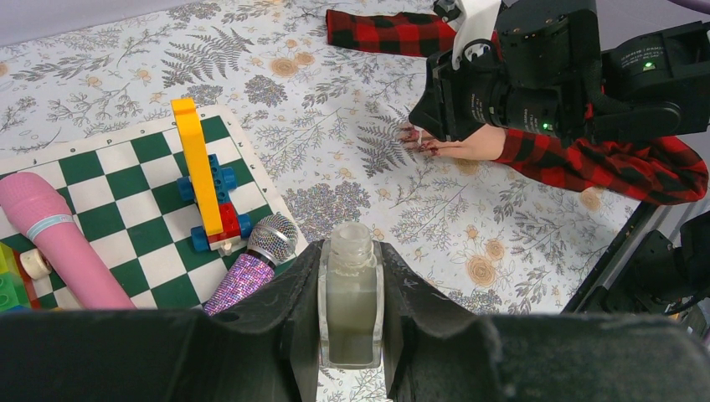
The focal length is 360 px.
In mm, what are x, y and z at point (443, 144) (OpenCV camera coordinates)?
(123, -86, 513)

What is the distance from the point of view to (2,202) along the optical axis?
1.098 ft

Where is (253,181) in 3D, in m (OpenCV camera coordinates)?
(-0.128, -0.029, 0.445)

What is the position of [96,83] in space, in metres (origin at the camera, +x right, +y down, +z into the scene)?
(-0.335, -0.156, 0.458)

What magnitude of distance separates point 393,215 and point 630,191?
16.77 inches

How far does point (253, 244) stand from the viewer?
0.368 metres

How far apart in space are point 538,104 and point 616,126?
6.3cm

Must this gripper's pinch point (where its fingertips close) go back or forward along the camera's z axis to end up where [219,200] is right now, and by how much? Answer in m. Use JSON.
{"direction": "forward", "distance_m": 0.222}

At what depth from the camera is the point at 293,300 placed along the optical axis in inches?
3.39

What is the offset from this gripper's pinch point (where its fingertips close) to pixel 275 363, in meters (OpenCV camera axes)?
(-0.011, 0.008, -0.090)

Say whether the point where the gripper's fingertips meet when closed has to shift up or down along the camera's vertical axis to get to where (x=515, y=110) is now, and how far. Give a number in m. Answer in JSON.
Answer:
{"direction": "up", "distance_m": 0.108}

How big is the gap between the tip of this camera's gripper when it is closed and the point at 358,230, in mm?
29

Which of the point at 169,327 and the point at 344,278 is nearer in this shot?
the point at 169,327

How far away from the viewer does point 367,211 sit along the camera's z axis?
46.7 centimetres

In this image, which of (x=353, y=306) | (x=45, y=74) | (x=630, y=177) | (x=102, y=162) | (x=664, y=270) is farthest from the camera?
(x=630, y=177)

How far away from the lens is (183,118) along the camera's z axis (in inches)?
10.43

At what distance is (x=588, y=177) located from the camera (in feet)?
1.876

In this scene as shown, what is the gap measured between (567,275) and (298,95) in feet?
1.515

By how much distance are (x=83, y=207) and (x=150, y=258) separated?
94 mm

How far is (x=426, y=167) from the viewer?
52.6cm

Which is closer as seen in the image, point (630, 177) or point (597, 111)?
point (597, 111)

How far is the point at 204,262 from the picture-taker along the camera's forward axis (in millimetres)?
386

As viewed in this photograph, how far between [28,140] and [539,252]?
653mm

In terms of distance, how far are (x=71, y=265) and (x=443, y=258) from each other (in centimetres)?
39.7

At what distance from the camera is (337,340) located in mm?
119

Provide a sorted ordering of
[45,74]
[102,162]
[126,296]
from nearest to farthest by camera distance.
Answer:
[126,296] < [102,162] < [45,74]

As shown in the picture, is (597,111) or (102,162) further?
(102,162)
